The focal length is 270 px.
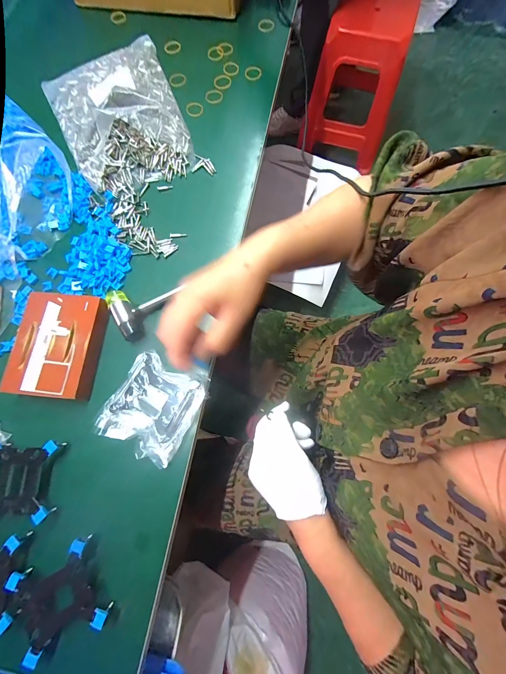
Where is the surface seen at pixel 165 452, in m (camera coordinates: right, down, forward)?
(-0.108, 0.144, 0.336)

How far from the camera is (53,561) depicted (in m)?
0.31

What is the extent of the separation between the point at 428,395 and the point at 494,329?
0.06 m

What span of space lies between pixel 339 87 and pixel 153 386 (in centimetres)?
182.3

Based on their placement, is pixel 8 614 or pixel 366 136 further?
pixel 366 136

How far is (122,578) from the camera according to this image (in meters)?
0.32

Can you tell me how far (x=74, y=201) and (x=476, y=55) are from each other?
252.6 cm

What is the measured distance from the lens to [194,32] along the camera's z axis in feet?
1.93

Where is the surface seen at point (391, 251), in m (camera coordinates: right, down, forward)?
(0.163, -0.101, 0.319)

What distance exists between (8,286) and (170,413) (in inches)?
13.06

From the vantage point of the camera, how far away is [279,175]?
1.00 m

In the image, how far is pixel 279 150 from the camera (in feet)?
3.29

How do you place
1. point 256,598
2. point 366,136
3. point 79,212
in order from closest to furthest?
point 79,212 → point 256,598 → point 366,136

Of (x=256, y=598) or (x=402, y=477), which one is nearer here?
(x=402, y=477)

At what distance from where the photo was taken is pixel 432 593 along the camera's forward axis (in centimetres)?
19.3

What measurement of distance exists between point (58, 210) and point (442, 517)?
615mm

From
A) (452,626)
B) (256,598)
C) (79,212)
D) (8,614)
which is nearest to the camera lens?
(452,626)

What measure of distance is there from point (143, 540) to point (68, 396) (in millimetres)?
205

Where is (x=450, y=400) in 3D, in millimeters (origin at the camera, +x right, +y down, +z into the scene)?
(145, 47, 199)

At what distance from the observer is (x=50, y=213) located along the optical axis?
1.451ft

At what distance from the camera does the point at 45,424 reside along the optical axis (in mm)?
363

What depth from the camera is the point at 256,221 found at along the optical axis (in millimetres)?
1022

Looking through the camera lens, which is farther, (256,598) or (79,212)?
(256,598)
